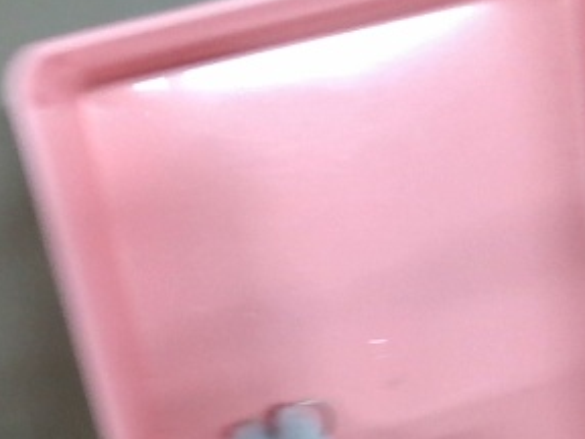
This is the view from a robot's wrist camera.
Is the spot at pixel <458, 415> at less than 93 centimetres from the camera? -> yes
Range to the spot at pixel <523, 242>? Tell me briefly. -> 39 centimetres, roughly.
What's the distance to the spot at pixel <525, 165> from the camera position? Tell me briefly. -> Estimated at 38 centimetres.
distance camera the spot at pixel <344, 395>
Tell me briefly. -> Its depth is about 38 centimetres.
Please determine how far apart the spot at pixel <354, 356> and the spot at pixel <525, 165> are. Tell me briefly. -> Somewhere around 12 centimetres.
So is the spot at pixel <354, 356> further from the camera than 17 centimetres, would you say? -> yes
